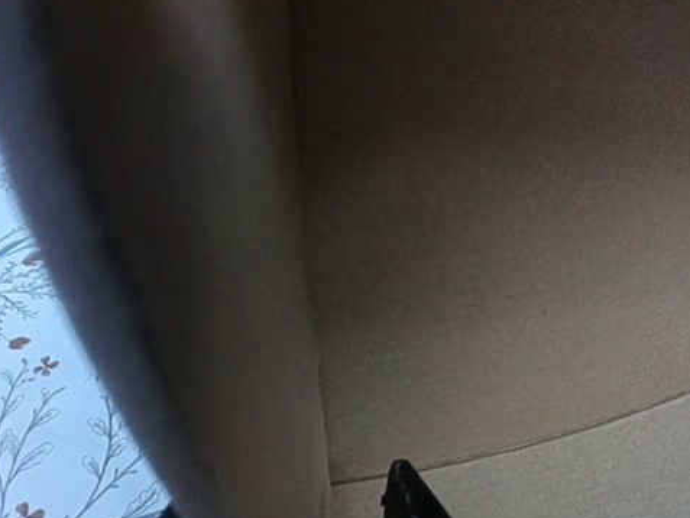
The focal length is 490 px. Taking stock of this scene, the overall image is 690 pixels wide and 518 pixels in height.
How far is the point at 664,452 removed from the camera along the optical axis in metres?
0.146

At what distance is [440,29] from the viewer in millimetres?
73

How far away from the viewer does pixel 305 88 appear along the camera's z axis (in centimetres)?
7.7

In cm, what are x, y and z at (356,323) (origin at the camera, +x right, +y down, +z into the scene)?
(0.3, 1.4, 10.9)

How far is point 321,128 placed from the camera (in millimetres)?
81

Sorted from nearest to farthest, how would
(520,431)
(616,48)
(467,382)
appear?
(616,48)
(467,382)
(520,431)

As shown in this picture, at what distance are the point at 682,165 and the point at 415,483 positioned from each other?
0.299 ft

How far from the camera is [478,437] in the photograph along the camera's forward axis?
0.147 meters

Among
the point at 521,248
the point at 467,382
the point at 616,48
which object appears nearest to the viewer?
the point at 616,48

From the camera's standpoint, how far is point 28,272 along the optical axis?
0.243 meters

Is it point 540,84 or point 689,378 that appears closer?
point 540,84

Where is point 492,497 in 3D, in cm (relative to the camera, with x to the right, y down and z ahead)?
(4.9, 7.7, 14.3)

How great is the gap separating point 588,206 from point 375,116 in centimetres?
5.3

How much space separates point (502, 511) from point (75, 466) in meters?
0.148

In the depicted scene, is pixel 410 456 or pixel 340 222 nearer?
pixel 340 222

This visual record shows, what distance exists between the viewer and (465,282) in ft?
0.349

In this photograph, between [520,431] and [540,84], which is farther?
[520,431]

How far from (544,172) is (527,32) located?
0.095 feet

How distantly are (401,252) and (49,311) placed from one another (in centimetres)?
20.0

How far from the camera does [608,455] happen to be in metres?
0.149

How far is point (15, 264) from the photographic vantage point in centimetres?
24.9

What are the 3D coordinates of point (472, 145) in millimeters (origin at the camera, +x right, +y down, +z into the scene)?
(23, -20, 87)

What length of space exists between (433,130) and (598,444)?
0.135 metres
